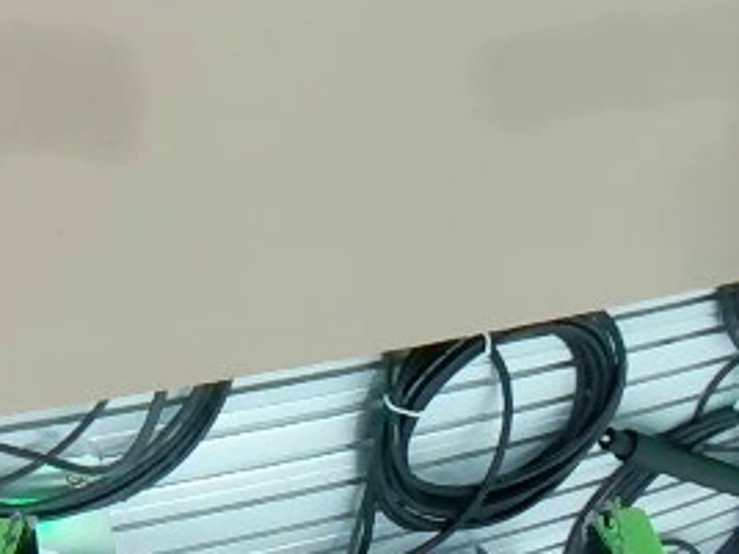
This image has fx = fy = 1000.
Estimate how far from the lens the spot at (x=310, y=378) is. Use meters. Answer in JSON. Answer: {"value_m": 0.559}
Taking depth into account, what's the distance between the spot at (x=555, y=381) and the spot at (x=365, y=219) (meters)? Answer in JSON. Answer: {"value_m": 0.333}
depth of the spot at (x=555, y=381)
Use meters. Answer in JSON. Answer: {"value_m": 0.637}
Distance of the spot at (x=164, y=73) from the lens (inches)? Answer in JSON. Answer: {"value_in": 11.3}
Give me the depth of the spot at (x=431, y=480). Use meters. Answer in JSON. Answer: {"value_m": 0.639}
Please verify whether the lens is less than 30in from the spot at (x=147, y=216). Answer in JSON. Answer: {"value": true}
